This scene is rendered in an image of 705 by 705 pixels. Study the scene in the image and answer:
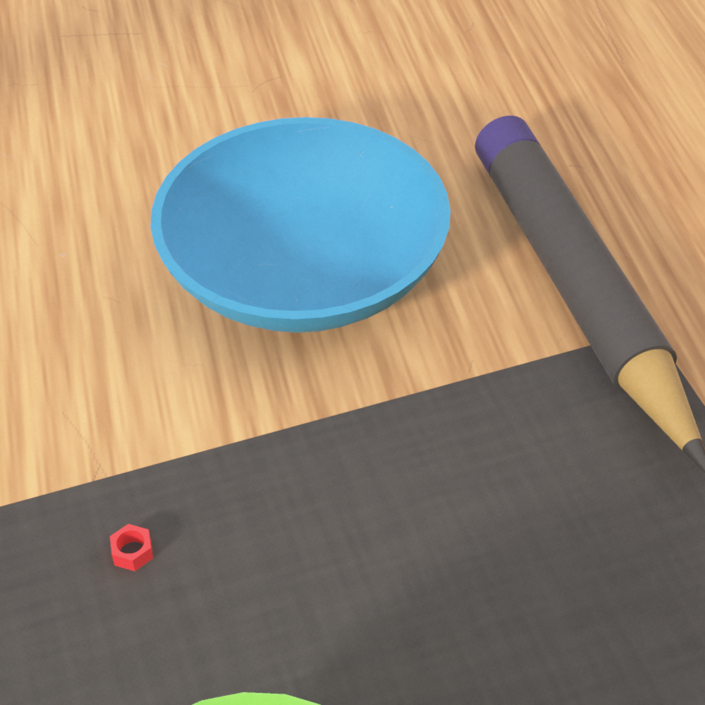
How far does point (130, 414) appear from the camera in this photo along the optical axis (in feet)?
1.181

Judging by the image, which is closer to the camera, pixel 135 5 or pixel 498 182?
pixel 498 182

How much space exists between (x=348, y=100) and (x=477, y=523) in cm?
18.0

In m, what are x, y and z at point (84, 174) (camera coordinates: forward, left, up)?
(0.428, 0.088, 0.058)

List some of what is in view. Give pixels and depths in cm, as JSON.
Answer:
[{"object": "marker", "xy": [589, 279], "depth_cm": 36.8}]

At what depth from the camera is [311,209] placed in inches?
16.12

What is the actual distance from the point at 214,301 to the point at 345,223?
0.216ft

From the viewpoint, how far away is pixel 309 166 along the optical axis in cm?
41.2

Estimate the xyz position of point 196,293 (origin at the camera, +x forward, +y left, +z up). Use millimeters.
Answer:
(358, 43, 16)

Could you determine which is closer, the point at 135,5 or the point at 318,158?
the point at 318,158

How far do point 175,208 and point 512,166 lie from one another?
0.341ft

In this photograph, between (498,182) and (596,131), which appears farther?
(596,131)

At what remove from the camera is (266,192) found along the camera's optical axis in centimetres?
41.0

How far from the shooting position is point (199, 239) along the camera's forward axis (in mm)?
394

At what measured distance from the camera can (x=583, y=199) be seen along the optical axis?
418 mm

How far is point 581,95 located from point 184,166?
147 millimetres

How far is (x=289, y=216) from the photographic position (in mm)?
408

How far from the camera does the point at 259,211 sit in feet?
1.338
